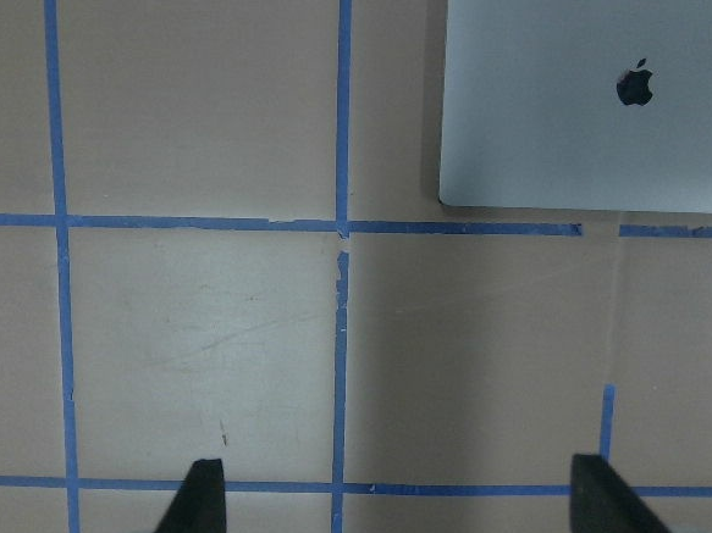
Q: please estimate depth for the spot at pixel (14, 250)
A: 483 millimetres.
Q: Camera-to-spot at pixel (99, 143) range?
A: 472 millimetres.
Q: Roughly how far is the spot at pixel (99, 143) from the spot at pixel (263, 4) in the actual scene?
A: 178 millimetres.
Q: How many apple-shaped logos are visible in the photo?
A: One logo
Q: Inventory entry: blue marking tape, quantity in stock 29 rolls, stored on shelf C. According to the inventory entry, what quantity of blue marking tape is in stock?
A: 29 rolls
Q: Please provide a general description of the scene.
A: The photo shows a pale, flat surface divided into a grid by blue lines, some of which are broken or missing in places. A silver device bearing a dark logo lies in the upper right, partly outside the frame. Dark, blurred gripper parts are visible along the lower edge.
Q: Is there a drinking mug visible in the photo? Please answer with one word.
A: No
